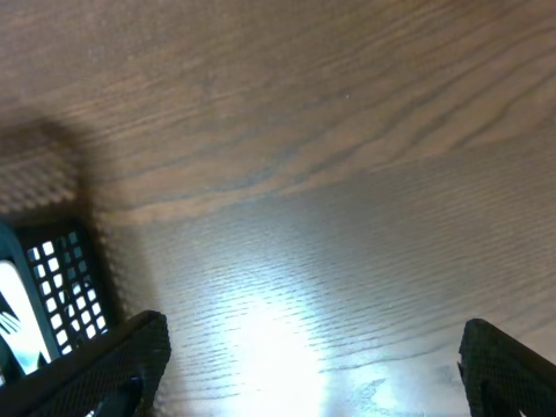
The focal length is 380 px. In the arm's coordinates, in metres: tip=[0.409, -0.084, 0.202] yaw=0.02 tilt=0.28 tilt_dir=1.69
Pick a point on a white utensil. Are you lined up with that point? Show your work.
White utensil: at (5, 273)
Spot straight below the gripper: (320, 211)
Error right in the picture ≈ -0.269 m
Error up in the picture ≈ -0.056 m
Picture right, in the arm's axes = (cos(yaw), sin(yaw)) = (cos(0.02), sin(0.02)) = (1.000, 0.020)
Picture up, in the arm's axes = (-sin(yaw), cos(yaw)) = (-0.020, 1.000)
Move = error right × picture right + error up × picture up = -0.269 × (1.000, 0.020) + (-0.056) × (-0.020, 1.000) = (-0.268, -0.061) m
Target = tip + move = (0.409, -0.084) + (-0.268, -0.061) = (0.141, -0.145) m
Length of the move = √((-0.268)² + (-0.061)²) = 0.275 m
Lined up (within 0.02 m)? 0.275 ≥ 0.02, so no
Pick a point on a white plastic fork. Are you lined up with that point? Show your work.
White plastic fork: at (17, 337)
Spot straight below the gripper: (320, 211)
Error right in the picture ≈ -0.263 m
Error up in the picture ≈ -0.114 m
Picture right, in the arm's axes = (cos(yaw), sin(yaw)) = (cos(0.02), sin(0.02)) = (1.000, 0.020)
Picture up, in the arm's axes = (-sin(yaw), cos(yaw)) = (-0.020, 1.000)
Move = error right × picture right + error up × picture up = -0.263 × (1.000, 0.020) + (-0.114) × (-0.020, 1.000) = (-0.261, -0.119) m
Target = tip + move = (0.409, -0.084) + (-0.261, -0.119) = (0.148, -0.203) m
Length of the move = √((-0.261)² + (-0.119)²) = 0.287 m
Lined up (within 0.02 m)? 0.287 ≥ 0.02, so no
